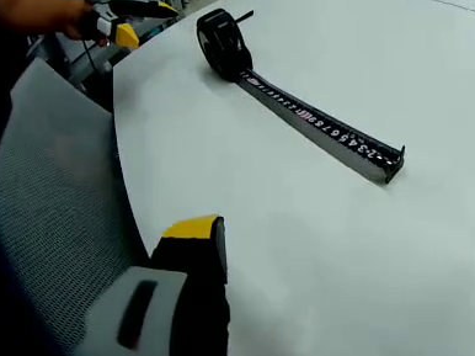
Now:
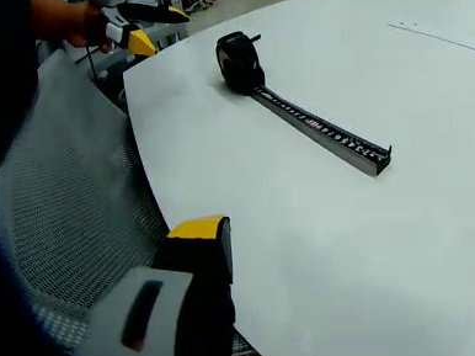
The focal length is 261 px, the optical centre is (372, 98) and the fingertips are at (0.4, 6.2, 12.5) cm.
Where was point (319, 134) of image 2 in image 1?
[312, 129]
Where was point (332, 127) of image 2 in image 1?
[329, 120]
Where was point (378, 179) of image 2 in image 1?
[388, 188]
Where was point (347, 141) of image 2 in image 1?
[347, 138]
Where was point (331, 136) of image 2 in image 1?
[327, 131]
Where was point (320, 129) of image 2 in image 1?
[314, 123]
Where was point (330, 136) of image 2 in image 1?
[325, 131]
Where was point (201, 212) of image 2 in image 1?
[192, 213]
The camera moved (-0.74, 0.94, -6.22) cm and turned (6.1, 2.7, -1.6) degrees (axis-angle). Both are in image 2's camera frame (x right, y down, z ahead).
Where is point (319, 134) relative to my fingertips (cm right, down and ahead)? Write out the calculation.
Match in image 1: (312, 129)
Lens distortion: small
Without the rotation = (312, 129) rotated by (-6.1, -2.7, 1.6) degrees = (296, 156)
Shift in x = 296 - 319 = -23 px
Pixels from centre = 296 - 372 = -76 px
Depth = (focal length * move right - pixels from centre * move ahead) / shift = (261 * (-0.74) - (-76) * (-6.22)) / (-23) = (-193.14 - 472.72) / (-23) = -665.86 / (-23) = 29.0 cm
Right of the camera = (x - centre x) * depth / focal length = (319 - 372) * 29.0 / 261 = -5.9 cm
Down from the camera = (y - centre y) * depth / focal length = (134 - 98) * 29.0 / 261 = 4.0 cm
Offset = (right, down, depth) - fingertips = (-5.9, 4.0, 29.0) - (0.4, 6.2, 12.5) = (-6.3, -2.2, 16.5) cm
Between the fingers? no
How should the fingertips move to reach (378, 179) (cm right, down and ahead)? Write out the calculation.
Match in image 1: (388, 188)
Lens distortion: small
Without the rotation = (388, 188) rotated by (-6.1, -2.7, 1.6) degrees = (373, 220)
Shift in y = 220 - 179 = 41 px
Pixels from centre = 220 - 98 = 122 px
Depth = (focal length * move down - pixels from centre * move ahead) / shift = (261 * 0.94 - 122 * (-6.22)) / 41 = (245.34 - (-758.84)) / 41 = 1004.18 / 41 = 24.5 cm
Right of the camera ≈ 0.6 cm
Down from the camera ≈ 7.8 cm
Offset = (right, down, depth) - fingertips = (0.6, 7.8, 24.5) - (0.4, 6.2, 12.5) = (0.2, 1.6, 12.0) cm
Between the fingers? no
